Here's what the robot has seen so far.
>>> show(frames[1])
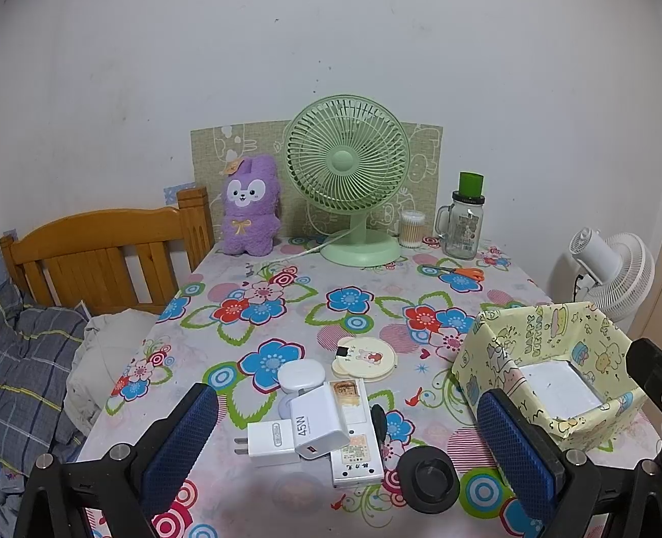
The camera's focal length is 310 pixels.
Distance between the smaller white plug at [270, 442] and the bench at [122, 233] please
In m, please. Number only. 0.74
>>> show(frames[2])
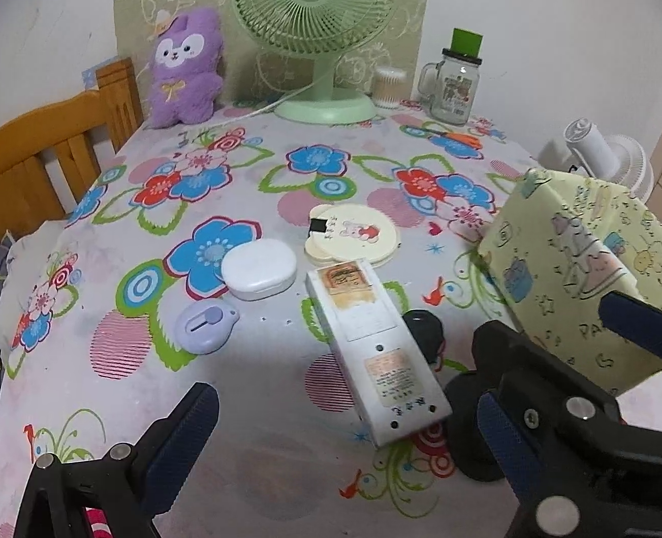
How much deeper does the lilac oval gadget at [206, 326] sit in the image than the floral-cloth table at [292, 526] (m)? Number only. 0.07
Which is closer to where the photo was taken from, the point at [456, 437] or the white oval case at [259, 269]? point at [456, 437]
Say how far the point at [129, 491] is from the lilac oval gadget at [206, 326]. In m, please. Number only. 0.14
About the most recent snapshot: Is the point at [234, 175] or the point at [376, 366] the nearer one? point at [376, 366]
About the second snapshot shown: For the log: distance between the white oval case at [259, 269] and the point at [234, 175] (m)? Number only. 0.17
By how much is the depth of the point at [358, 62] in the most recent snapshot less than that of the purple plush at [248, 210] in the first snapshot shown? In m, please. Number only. 0.12
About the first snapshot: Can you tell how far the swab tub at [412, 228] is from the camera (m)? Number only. 0.69
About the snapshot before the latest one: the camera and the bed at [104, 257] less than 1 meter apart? Yes.
